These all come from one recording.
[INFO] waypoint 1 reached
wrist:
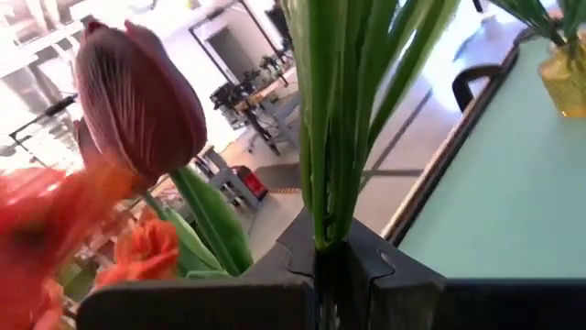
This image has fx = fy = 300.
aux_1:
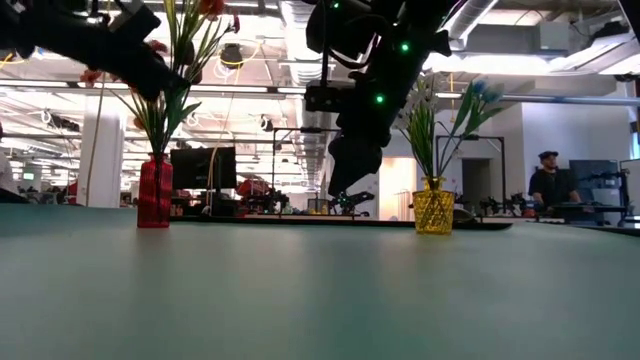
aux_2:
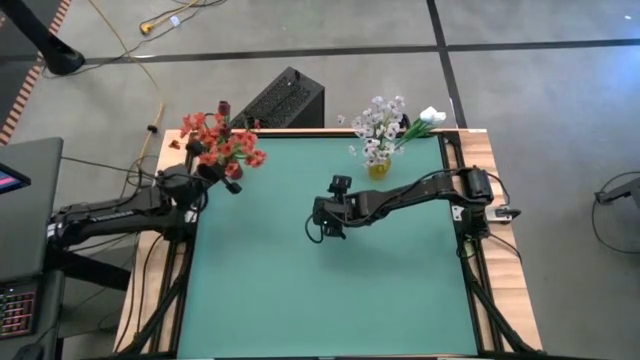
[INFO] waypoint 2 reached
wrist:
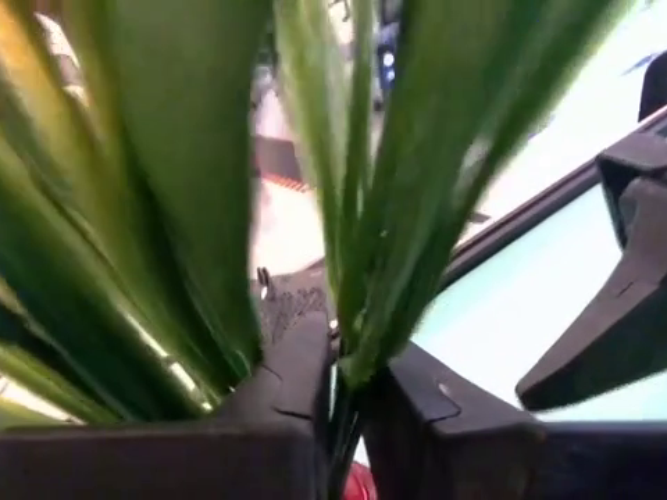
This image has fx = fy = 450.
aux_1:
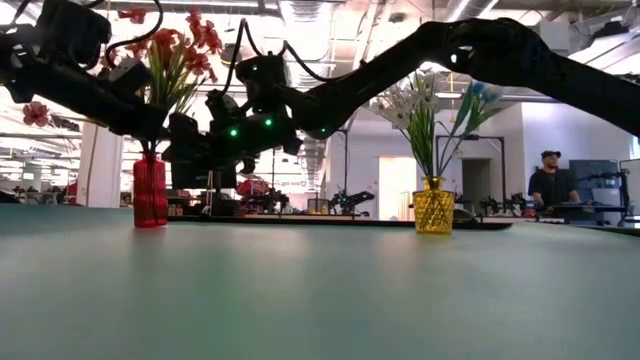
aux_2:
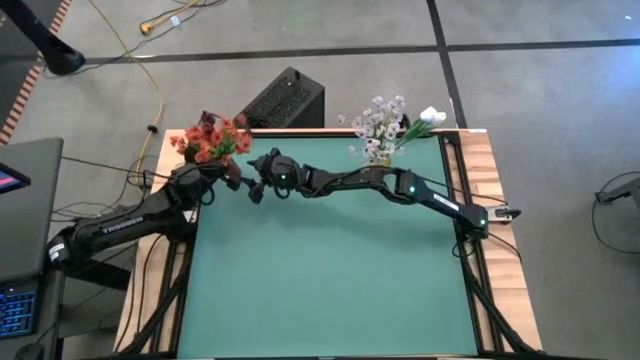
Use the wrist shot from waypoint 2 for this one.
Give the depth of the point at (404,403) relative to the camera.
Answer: Judging by eye, the point at (404,403) is 7 cm from the camera.
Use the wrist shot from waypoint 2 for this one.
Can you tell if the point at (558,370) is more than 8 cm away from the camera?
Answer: Yes
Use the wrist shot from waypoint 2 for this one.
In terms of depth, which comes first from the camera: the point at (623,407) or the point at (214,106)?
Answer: Comparing the point at (623,407) with the point at (214,106), the nearer to the camera is the point at (214,106).
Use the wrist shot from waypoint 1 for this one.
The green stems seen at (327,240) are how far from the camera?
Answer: From the lens, the green stems seen at (327,240) are about 8 cm away.
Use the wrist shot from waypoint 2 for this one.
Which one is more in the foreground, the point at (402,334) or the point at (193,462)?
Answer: For the point at (402,334) versus the point at (193,462), closer to the camera is the point at (193,462).
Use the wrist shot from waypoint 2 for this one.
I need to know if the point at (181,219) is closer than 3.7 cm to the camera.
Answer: No
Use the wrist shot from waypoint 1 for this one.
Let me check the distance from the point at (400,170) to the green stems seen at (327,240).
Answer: A string stretched from the point at (400,170) to the green stems seen at (327,240) would measure 222 cm.
